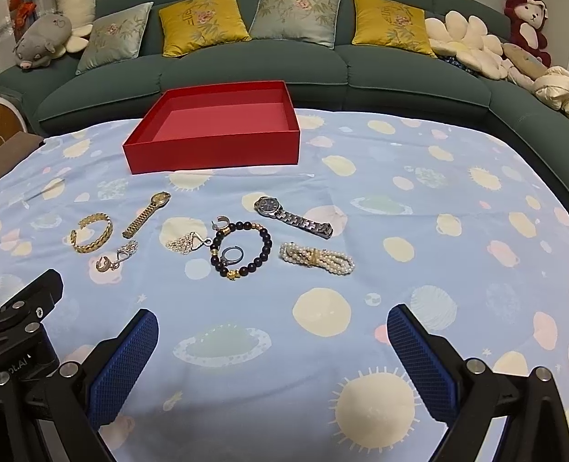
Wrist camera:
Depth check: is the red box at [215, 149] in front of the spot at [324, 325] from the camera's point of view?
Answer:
No
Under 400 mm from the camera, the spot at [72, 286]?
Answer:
Yes
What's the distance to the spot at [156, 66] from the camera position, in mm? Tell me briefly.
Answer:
That's 936 mm.
